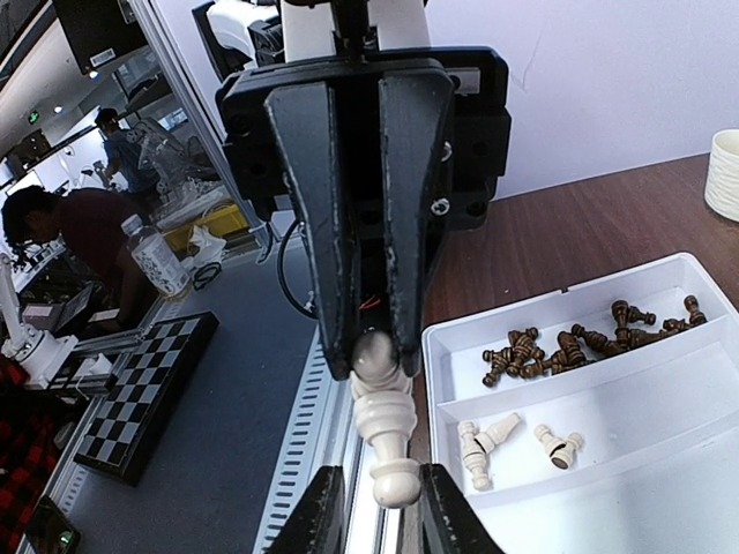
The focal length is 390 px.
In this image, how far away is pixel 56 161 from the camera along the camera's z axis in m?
2.379

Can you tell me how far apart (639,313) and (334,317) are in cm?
33.0

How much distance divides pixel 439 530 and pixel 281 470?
309mm

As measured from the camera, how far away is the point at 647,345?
0.251m

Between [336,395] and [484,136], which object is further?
[336,395]

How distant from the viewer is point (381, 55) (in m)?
0.116

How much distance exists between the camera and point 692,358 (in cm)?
24.9

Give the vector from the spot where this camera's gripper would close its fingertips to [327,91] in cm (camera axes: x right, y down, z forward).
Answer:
(-1.5, -10.5, 0.7)

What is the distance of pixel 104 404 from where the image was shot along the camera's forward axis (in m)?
0.458

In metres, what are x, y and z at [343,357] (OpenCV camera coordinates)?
(-0.006, 0.017, 0.079)

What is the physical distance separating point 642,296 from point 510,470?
207 mm

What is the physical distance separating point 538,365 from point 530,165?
385 millimetres

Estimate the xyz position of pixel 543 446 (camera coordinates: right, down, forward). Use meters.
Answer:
(0.126, 0.130, 0.257)

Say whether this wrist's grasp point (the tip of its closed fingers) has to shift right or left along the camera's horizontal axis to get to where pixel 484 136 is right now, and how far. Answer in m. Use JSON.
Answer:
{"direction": "right", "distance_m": 0.036}

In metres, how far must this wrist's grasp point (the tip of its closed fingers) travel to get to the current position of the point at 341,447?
0.257

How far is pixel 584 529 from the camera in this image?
0.643 ft

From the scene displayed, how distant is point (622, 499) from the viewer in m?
0.199

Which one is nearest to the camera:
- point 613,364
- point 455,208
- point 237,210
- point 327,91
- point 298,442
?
point 327,91

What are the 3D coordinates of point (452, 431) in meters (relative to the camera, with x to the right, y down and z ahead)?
(0.062, 0.126, 0.294)

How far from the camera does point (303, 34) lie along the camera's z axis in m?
0.116

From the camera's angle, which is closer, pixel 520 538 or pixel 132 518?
pixel 520 538

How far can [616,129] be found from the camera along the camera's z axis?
20.29 inches

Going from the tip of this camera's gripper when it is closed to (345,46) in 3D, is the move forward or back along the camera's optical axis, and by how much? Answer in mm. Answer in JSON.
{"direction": "forward", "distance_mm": 27}

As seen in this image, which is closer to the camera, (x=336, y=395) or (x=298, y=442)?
(x=298, y=442)

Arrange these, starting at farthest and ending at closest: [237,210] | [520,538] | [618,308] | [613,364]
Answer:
1. [237,210]
2. [618,308]
3. [613,364]
4. [520,538]

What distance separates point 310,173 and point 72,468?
62.8cm

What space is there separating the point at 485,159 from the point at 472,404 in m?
0.215
